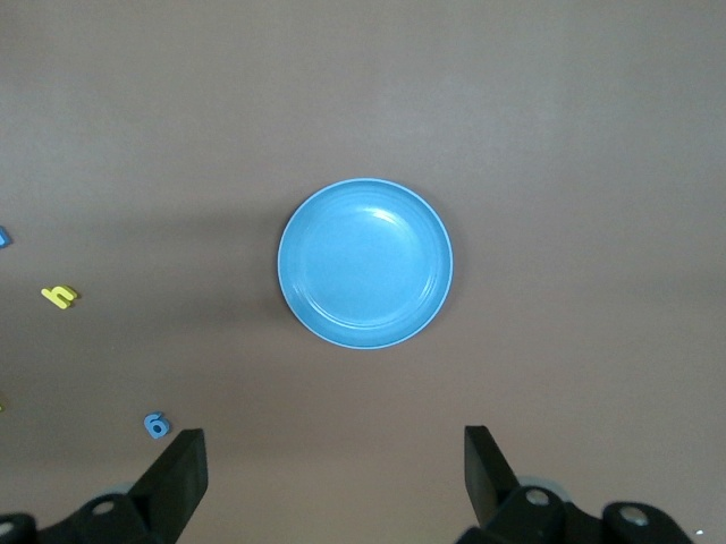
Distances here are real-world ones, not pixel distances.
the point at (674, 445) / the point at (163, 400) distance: 26in.
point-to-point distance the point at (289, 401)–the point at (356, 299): 6in.
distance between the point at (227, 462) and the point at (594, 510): 20in.
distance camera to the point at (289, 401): 22in.
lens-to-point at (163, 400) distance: 22in.
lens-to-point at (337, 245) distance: 20in.
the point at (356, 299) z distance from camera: 21in.
